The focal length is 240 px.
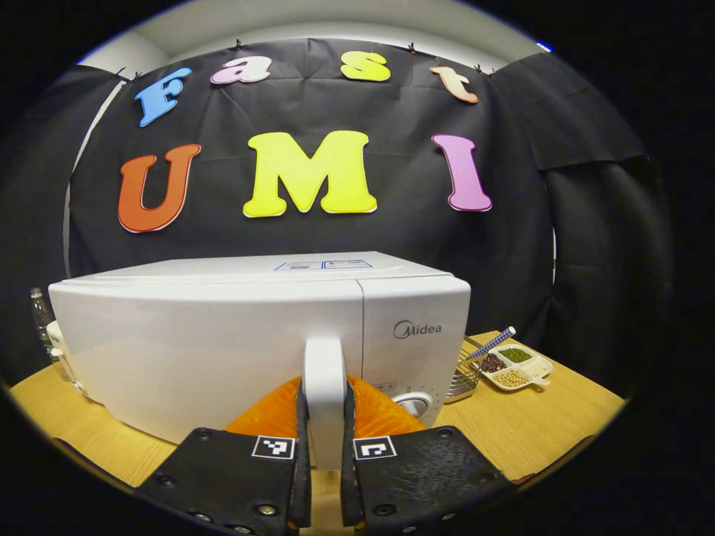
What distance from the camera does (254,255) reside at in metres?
0.563

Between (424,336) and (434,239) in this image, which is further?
(434,239)

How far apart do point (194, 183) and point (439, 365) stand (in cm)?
70.2

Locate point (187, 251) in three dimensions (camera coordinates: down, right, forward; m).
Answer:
(-0.050, -0.443, 0.508)

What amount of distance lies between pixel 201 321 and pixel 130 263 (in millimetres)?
640

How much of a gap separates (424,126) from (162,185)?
2.733ft

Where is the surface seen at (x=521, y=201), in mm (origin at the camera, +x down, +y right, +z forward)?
(-248, 557, 628)

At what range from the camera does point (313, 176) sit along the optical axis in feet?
1.935

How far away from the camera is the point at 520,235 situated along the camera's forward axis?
64.4cm

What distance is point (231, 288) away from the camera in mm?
126

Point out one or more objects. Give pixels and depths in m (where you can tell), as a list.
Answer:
- blue striped stick (492, 343): 0.262 m
- small wire basket (462, 377)
- white microwave (213, 336): 0.120 m
- bottle (40, 316)

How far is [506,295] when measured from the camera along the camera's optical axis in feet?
2.180

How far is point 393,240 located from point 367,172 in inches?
9.07

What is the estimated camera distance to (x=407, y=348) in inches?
5.42

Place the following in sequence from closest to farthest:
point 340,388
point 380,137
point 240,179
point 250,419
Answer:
point 250,419
point 340,388
point 240,179
point 380,137

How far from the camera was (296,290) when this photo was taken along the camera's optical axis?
0.130 metres

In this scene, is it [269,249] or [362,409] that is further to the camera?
[269,249]

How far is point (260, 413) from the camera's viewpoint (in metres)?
0.083
